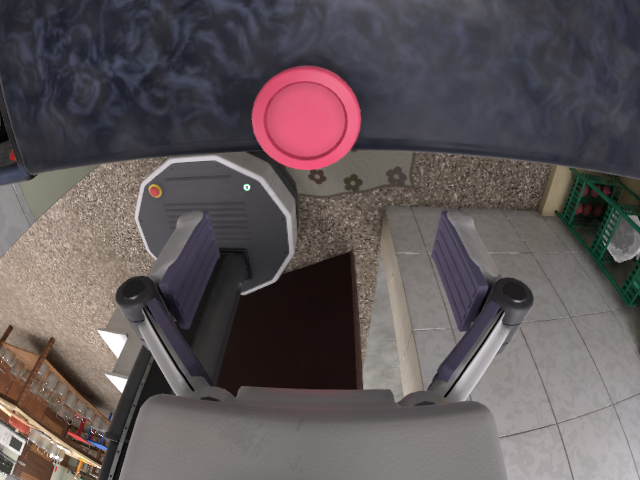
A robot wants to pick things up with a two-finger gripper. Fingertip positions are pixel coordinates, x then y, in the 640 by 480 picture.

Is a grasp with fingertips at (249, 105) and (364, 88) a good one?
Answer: Yes

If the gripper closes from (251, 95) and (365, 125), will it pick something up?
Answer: Yes

